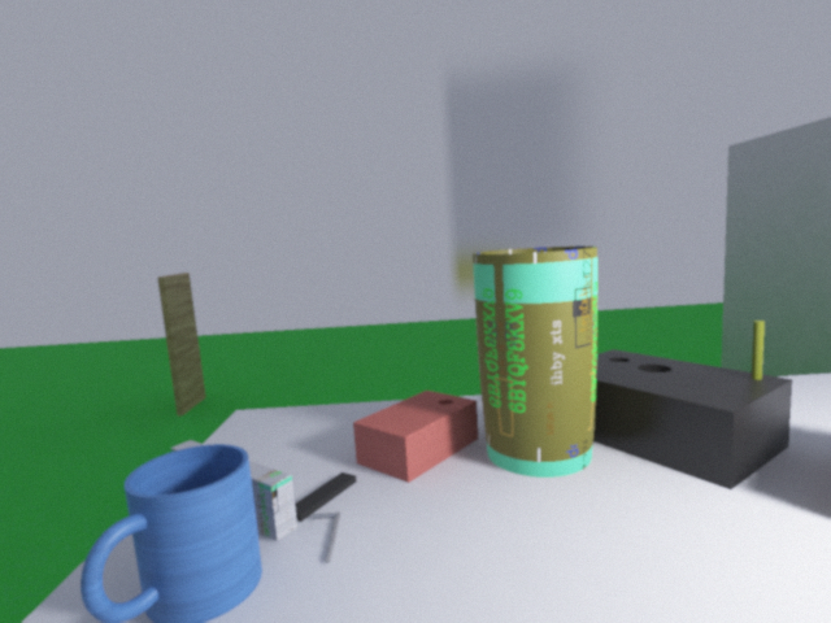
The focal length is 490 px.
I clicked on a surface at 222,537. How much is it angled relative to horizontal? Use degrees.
90°.
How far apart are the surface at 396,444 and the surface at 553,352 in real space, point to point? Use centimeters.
16.6 cm.
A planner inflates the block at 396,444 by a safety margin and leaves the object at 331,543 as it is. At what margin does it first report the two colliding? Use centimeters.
7.2 cm.
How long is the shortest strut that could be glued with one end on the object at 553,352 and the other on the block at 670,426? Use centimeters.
0.6 cm.
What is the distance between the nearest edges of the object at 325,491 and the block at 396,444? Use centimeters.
2.6 cm.
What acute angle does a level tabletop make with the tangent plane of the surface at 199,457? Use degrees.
90°.
